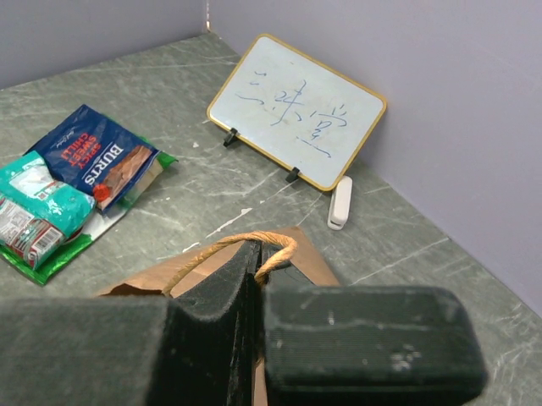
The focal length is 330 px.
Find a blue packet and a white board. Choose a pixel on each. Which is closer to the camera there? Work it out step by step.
Blue packet: pixel (89, 152), depth: about 55.8 cm
White board: pixel (294, 109), depth: about 64.6 cm
Comparison: 55.8 < 64.6
Closer to the camera: blue packet
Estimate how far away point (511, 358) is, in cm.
52.8
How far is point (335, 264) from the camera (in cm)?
56.6
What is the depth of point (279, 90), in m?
0.66
